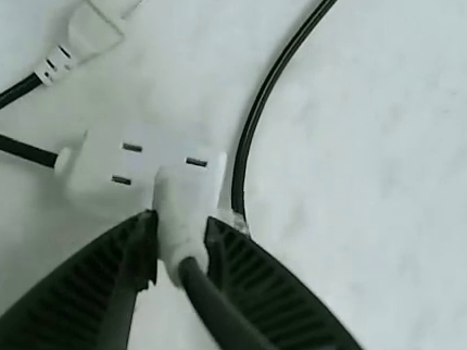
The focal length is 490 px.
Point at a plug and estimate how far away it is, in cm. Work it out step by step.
Position in the image: (100, 17)
Edges: (71, 17), (114, 46)
Apparent span = √((114 - 71)² + (46 - 17)²) = 52 px
Real span ≈ 1.9 cm
Depth = focal length · real span / apparent span = 490 · 1.9 / 52 = 17.9 cm
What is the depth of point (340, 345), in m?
0.085
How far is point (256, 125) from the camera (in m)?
0.176
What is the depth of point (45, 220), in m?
0.171
